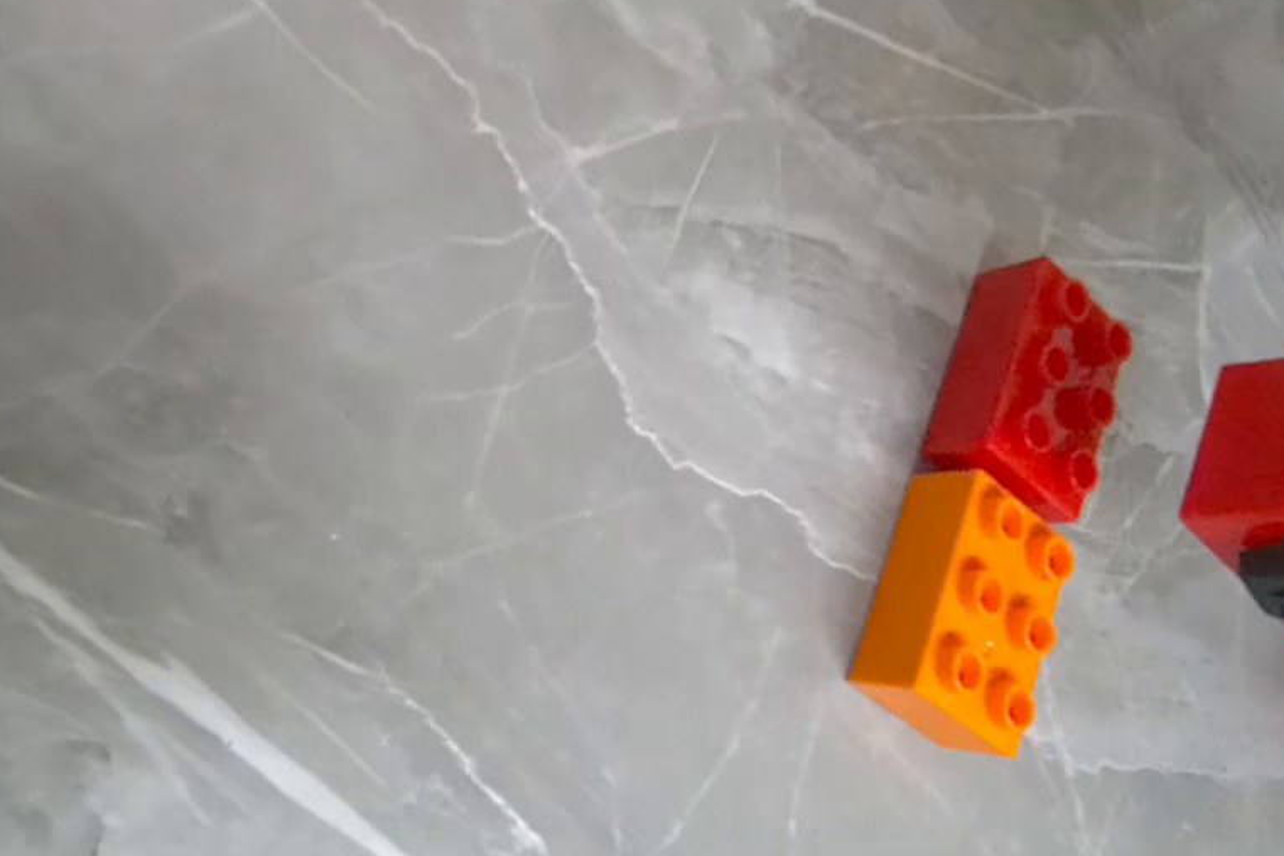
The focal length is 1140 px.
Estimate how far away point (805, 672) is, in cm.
24.0
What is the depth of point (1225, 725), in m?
0.30
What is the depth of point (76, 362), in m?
0.18
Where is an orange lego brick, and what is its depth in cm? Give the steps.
Pixel: (964, 615)
Edge pixels: (880, 582), (1055, 638)
Apparent size = sqrt((1055 - 880)^2 + (638 - 582)^2) = 184 px
Actual size ≈ 3.9 cm
Distance = focal length * actual size / apparent size = 1140 * 3.9 / 184 = 24.2 cm
